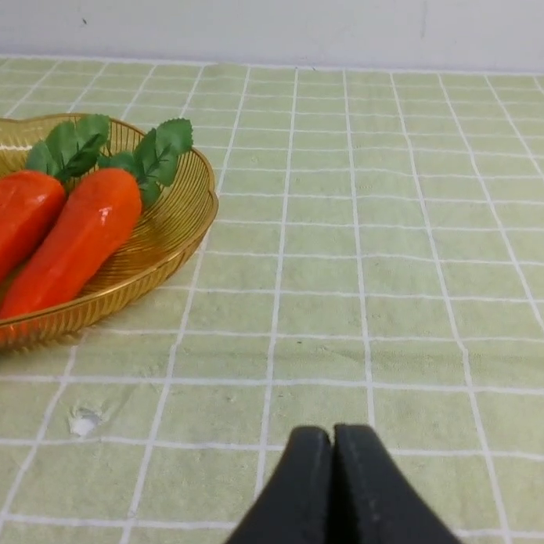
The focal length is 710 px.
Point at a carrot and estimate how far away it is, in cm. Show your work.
Position in the image: (118, 190)
Edges: (67, 199), (124, 243)
Apparent span = sqrt((124 - 67)^2 + (243 - 199)^2) = 72 px
True span: about 3.9 cm
Distance = focal length * true span / apparent span = 710 * 3.9 / 72 = 38.5 cm
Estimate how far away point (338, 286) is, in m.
0.412
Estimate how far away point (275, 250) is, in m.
0.441
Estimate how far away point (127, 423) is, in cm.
32.1
